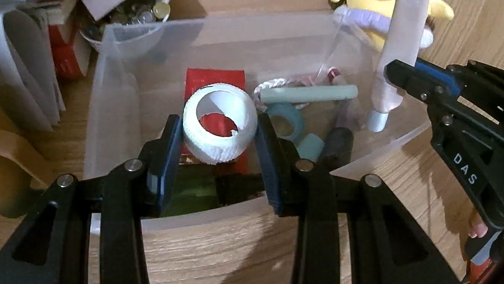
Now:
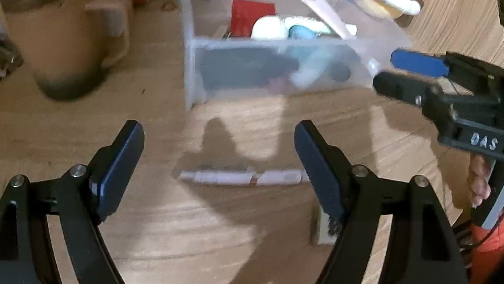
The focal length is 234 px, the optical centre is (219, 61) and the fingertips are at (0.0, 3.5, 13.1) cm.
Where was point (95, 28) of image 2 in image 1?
[1, 163]
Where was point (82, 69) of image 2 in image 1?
[10, 198]
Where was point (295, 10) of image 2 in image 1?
[275, 63]
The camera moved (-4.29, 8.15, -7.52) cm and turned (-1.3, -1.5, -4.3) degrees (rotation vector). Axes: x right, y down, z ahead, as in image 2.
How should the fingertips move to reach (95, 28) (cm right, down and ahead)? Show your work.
In image 1: (1, 163)
Lens distortion: too large to triangulate
Estimated depth ≈ 17.5 cm
Right of the camera ≈ -10.4 cm
Down from the camera ≈ -2.8 cm
Offset = (right, down, depth) − fingertips = (-10.4, -2.8, 17.5) − (0.0, 3.5, 13.1) = (-10.4, -6.3, 4.4) cm
Between the fingers? no
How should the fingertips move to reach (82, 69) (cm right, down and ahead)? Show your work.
In image 1: (10, 198)
Lens distortion: too large to triangulate
Estimated depth ≈ 17.8 cm
Right of the camera ≈ -11.9 cm
Down from the camera ≈ 0.7 cm
Offset = (right, down, depth) − fingertips = (-11.9, 0.7, 17.8) − (0.0, 3.5, 13.1) = (-11.9, -2.8, 4.7) cm
Between the fingers? no
